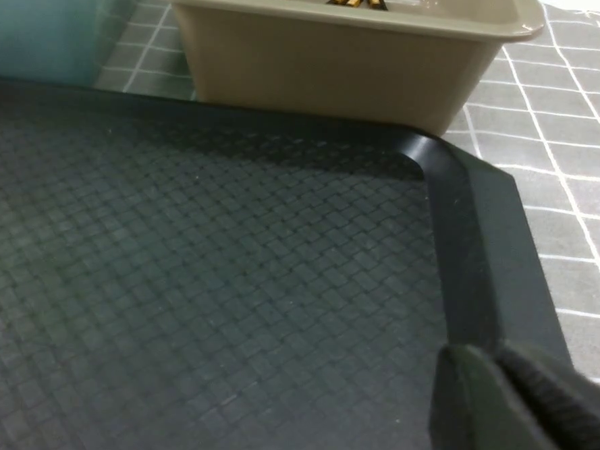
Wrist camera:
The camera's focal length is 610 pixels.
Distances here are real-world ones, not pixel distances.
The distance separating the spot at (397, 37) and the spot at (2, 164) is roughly 239mm.
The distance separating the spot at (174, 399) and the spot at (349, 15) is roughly 219mm.
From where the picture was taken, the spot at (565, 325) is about 309mm away.
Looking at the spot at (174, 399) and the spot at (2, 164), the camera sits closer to the spot at (174, 399).
